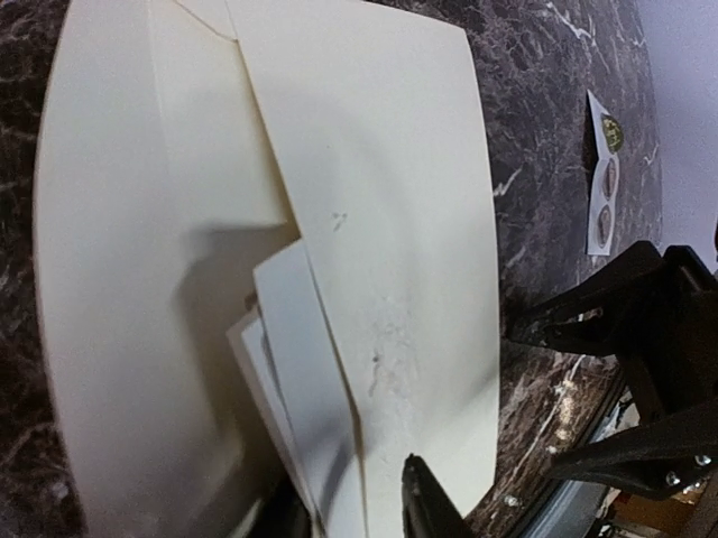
Prompt: What's the distance between the letter at (297,371) and the spot at pixel (301,16) in inches? Round it.
Response: The distance is about 3 inches.

Prompt: Determine whether the letter at (297,371) is located at a distance greater than 2 inches from the camera. (Y/N)
Response: Y

Prompt: Tell me if the spot at pixel (301,16) is nearer to the camera than 7 inches. (Y/N)
Response: Y

Prompt: What's the as-the-crow-flies distance from the spot at pixel (37,401) to the spot at pixel (516,274) in inches? Round it.
Response: Roughly 7 inches.

Prompt: Which object has the greater depth, the spot at pixel (451,144) or the spot at pixel (336,335)?
Response: I'd go with the spot at pixel (451,144).

Prompt: dist the spot at pixel (451,144) to the spot at pixel (321,56) in inches? Round it.
Response: Straight line: 2 inches.

